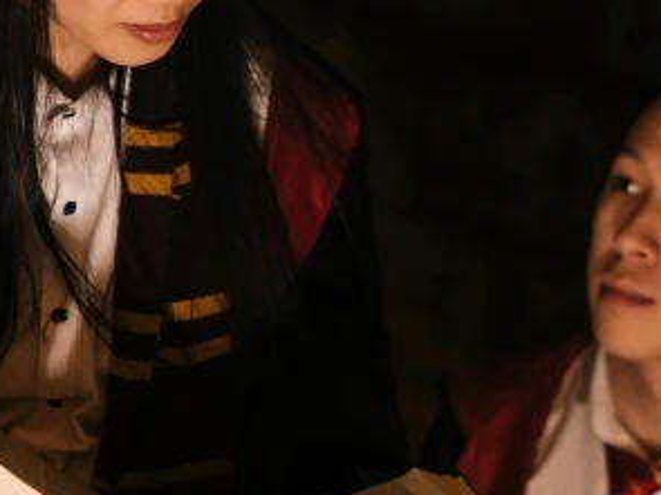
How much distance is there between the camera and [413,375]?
87.2 inches

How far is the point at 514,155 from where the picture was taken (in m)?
2.19

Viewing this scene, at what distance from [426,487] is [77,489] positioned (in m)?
0.29

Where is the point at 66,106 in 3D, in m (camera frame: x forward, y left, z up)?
(1.63, 0.22, 0.11)

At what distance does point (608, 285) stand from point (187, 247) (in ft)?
1.32

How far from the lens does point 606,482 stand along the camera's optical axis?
1.90 metres

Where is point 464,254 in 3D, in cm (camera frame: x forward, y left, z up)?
(222, -15, -1)

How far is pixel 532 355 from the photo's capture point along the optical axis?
1.96m

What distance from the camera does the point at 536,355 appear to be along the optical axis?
1955mm

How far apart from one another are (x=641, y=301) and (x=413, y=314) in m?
0.45

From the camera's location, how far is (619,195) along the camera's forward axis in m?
1.84

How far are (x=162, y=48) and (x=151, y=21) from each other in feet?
0.11

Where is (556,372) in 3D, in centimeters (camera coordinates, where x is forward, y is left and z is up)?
(193, -22, -12)

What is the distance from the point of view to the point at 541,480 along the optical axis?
1.92m

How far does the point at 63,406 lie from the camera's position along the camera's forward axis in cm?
167

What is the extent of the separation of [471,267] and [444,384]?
29 centimetres

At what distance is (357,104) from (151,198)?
0.23 m

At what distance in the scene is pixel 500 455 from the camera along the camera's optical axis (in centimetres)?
192
